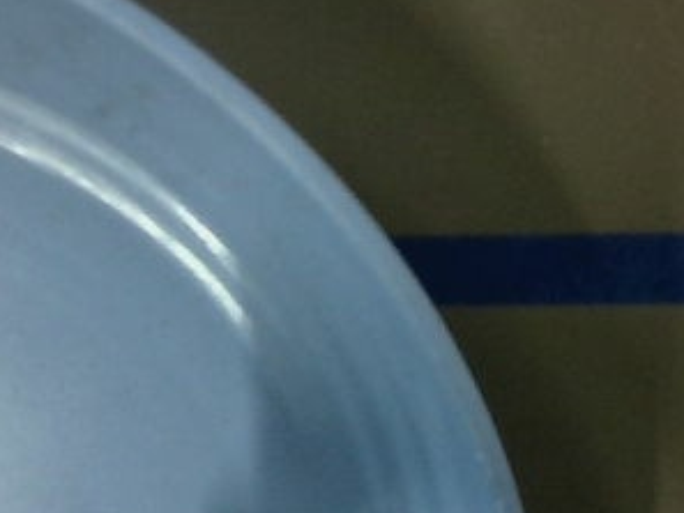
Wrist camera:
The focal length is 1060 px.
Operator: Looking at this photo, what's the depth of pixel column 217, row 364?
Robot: 147 mm
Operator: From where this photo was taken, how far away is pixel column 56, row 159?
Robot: 142 mm
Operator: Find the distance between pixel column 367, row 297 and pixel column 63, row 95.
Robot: 48 mm
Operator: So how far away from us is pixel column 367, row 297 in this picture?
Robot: 129 mm
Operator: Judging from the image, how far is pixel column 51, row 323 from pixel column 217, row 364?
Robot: 23 mm
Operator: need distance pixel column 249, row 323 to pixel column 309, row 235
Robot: 19 mm
